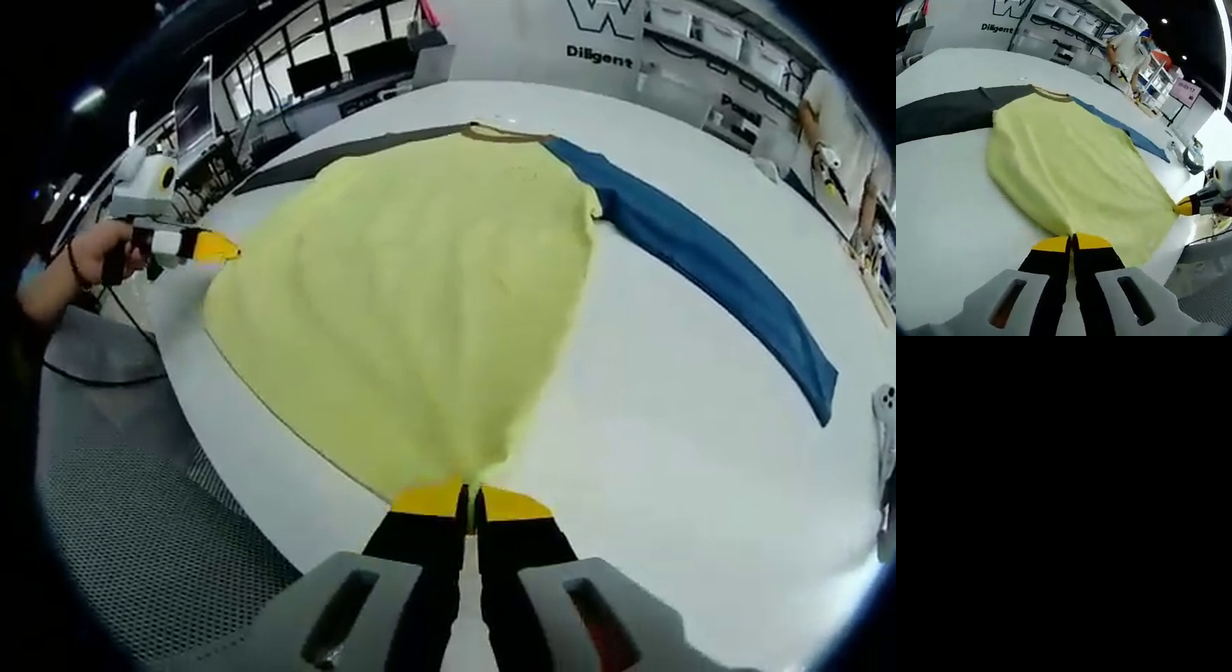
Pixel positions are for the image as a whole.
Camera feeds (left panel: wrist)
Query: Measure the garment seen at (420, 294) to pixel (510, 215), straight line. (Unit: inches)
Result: 4.0 inches.
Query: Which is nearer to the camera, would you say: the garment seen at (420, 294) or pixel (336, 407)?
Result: Pixel (336, 407).
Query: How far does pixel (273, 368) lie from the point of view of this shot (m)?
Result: 0.162 metres.
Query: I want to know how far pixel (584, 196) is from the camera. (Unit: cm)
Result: 20.5 centimetres.
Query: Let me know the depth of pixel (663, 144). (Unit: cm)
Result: 33.8 centimetres.
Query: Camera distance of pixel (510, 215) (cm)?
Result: 21.3 centimetres.
